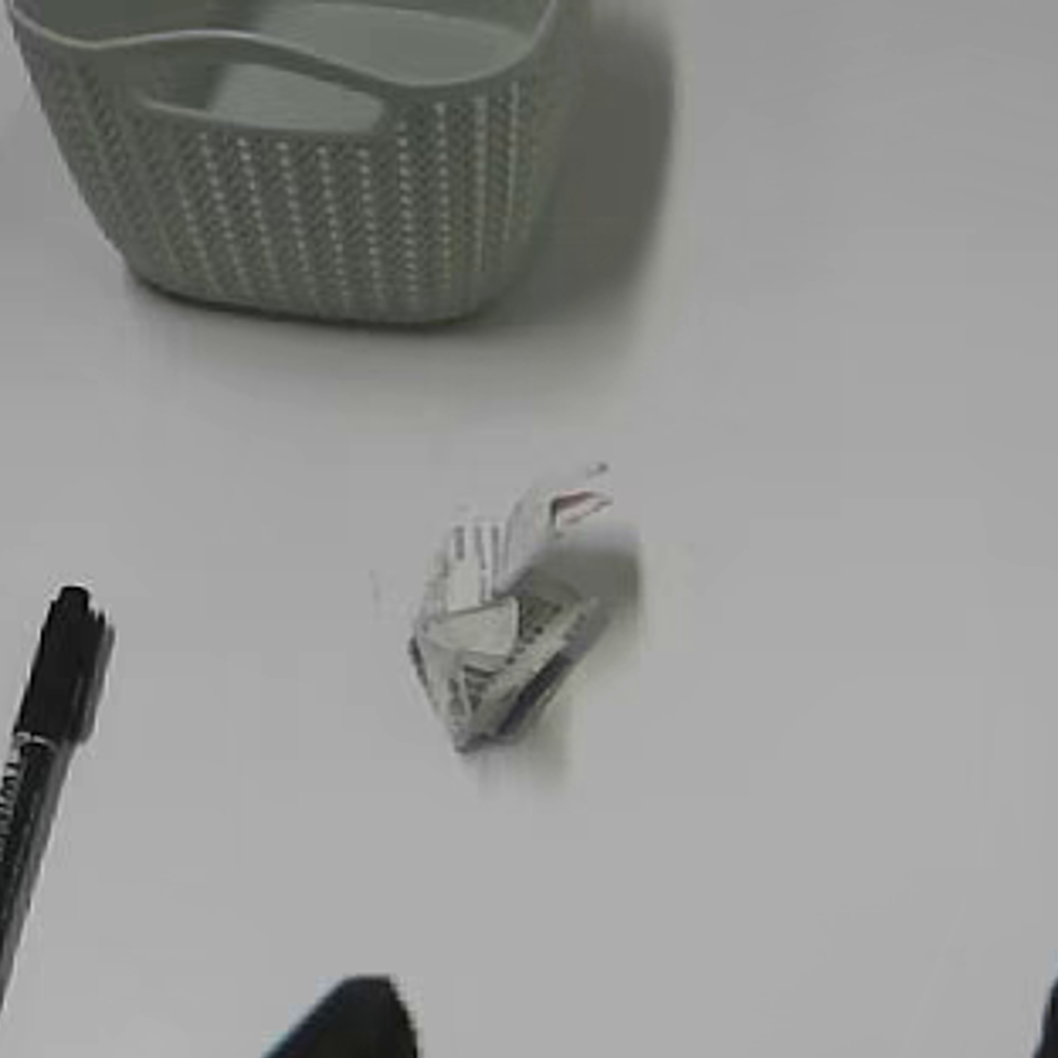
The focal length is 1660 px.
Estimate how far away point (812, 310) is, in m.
0.528
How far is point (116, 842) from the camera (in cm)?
38.8
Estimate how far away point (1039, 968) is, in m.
0.390
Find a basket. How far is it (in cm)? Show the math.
Pixel: (337, 161)
Opposite edges: (66, 161), (557, 161)
Size in the image = 557 − 66 = 491 px
True size ≈ 13.4 cm
Depth = focal length × true size / size in the image = 1660 × 13.4 / 491 = 45.3 cm
